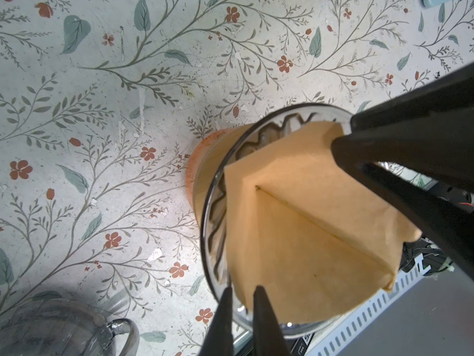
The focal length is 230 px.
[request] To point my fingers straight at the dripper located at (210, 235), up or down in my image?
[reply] Up.
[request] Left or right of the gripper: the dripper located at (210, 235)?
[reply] Left.
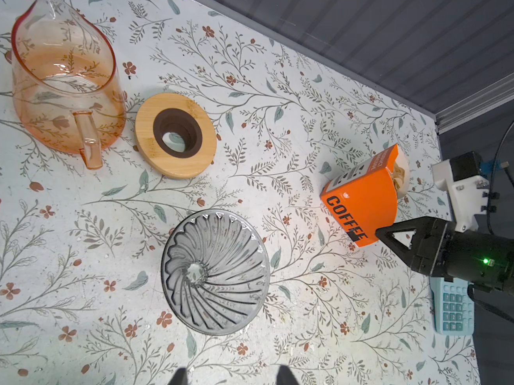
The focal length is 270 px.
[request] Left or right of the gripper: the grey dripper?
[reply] Left.
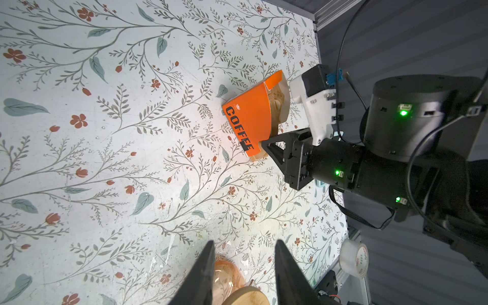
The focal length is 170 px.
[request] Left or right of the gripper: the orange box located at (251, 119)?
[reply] Right.
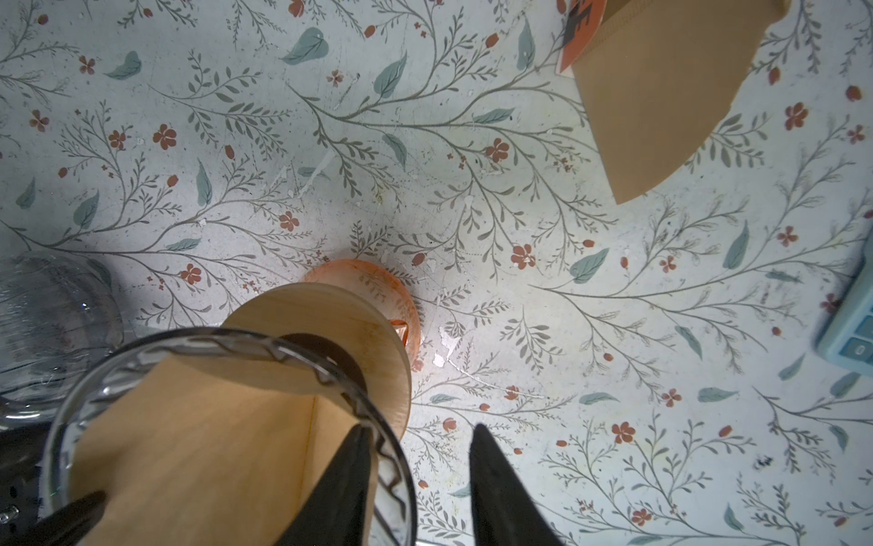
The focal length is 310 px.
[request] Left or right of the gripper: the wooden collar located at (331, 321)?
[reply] Left.
